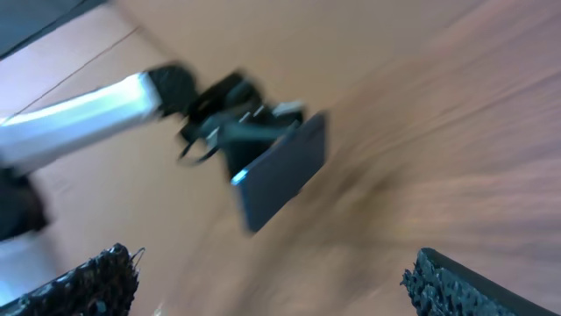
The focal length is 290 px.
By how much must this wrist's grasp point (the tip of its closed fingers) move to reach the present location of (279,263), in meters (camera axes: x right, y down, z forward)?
(0.002, 0.145, 0.383)

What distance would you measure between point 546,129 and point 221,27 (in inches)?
31.08

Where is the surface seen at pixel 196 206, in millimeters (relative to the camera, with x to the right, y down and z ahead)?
(-290, 179, 1016)

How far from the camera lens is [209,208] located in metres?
1.036

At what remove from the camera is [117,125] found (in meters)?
0.361

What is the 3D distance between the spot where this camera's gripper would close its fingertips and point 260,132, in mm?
222

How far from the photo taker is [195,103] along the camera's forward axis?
396mm

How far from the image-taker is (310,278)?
0.388 meters

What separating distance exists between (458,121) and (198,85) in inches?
13.39

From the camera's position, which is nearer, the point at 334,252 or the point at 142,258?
the point at 334,252

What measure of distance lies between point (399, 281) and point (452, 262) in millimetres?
230

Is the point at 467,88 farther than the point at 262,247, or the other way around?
the point at 262,247

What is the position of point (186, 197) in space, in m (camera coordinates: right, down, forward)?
(-0.324, 0.144, 1.006)

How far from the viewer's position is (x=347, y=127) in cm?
58.8

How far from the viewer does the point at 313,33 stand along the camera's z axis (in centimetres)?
69.5

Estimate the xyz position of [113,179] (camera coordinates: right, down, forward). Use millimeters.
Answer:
(-530, 74, 912)

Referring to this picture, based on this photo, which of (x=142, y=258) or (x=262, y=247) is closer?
(x=262, y=247)

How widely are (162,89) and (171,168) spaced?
684 mm

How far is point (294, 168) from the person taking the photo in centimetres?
31.0

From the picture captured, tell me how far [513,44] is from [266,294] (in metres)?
0.486

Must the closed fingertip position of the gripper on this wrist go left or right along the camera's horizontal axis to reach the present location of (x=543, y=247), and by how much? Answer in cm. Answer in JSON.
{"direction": "right", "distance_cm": 19.1}

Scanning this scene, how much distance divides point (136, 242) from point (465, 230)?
0.918 metres

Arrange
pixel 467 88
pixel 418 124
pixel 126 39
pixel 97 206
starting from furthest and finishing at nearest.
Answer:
pixel 126 39 > pixel 97 206 > pixel 418 124 > pixel 467 88

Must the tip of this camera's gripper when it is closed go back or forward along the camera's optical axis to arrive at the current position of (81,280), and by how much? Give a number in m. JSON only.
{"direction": "back", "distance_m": 0.026}

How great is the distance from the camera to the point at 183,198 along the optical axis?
1.001 metres

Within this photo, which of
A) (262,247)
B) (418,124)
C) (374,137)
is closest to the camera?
(418,124)

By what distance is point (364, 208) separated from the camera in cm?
38.8
